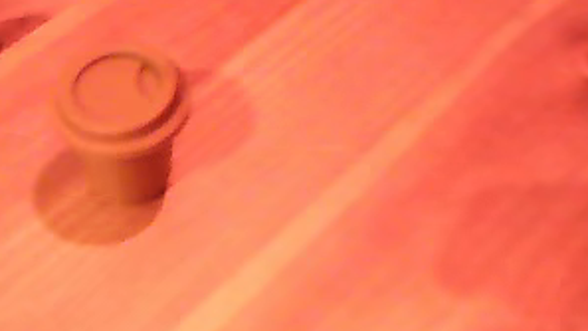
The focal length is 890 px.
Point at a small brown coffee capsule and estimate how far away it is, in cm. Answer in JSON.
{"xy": [121, 102], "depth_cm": 18.9}
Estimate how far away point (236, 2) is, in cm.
25.1
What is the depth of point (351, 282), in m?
0.20
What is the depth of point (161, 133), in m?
0.19
